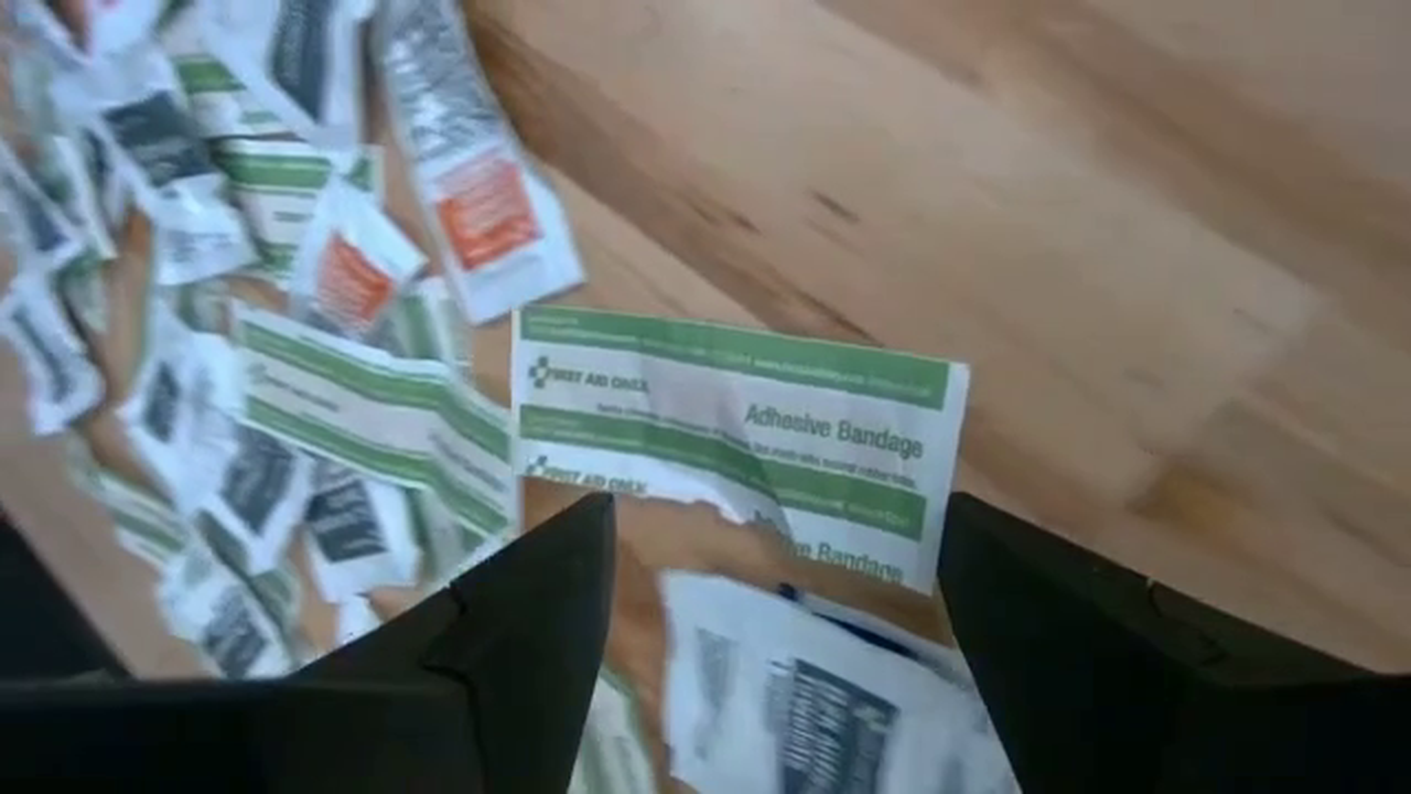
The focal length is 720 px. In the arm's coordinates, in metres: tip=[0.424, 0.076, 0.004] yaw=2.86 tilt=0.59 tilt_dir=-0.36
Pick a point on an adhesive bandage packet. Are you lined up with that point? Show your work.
Adhesive bandage packet: at (739, 437)
Where the gripper would land: (812, 495)
Error right in the picture ~ -0.014 m
Error up in the picture ~ 0.008 m
Picture right, in the arm's axes = (cos(yaw), sin(yaw)) = (cos(2.86), sin(2.86)) = (-0.961, 0.278)
Picture up, in the arm's axes = (-sin(yaw), cos(yaw)) = (-0.278, -0.961)
Move = error right * picture right + error up * picture up = -0.014 * (-0.961, 0.278) + 0.008 * (-0.278, -0.961) = (0.011, -0.012) m
Target = tip + move = (0.424, 0.076) + (0.011, -0.012) = (0.435, 0.064) m
Distance to move = sqrt(0.011**2 + (-0.012)**2) = 0.016 m
Lined up (within 0.02 m)? 0.016 < 0.02, so yes
